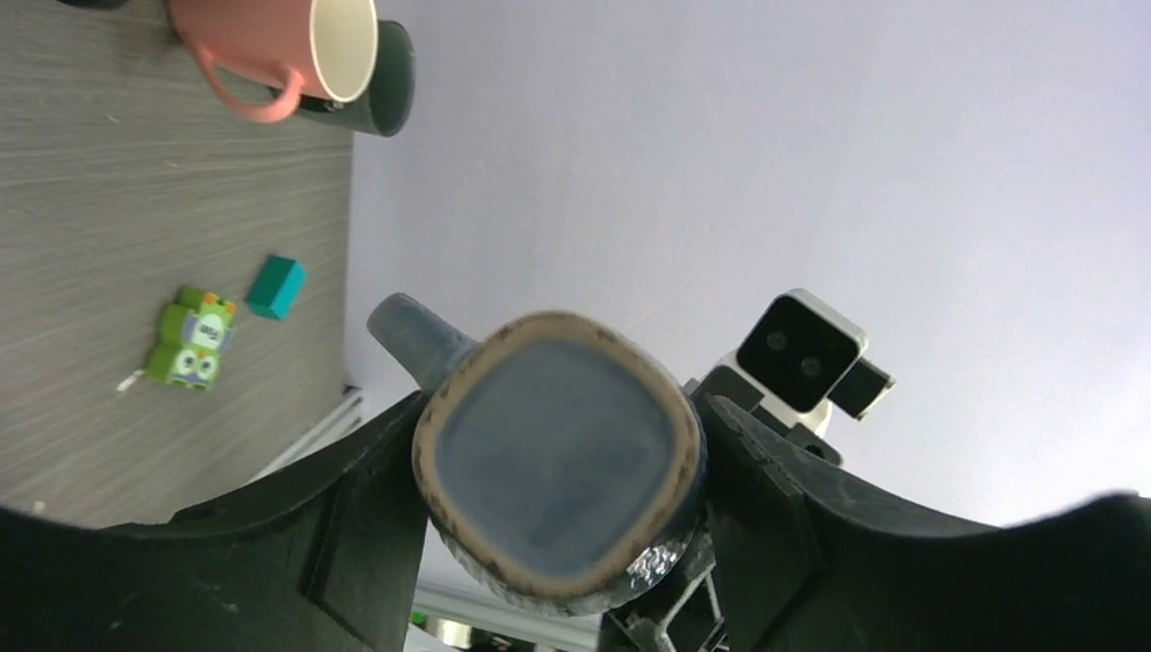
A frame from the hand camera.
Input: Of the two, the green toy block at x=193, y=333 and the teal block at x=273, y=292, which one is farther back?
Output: The teal block is further.
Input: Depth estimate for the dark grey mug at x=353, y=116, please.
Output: I'd estimate 18 in.
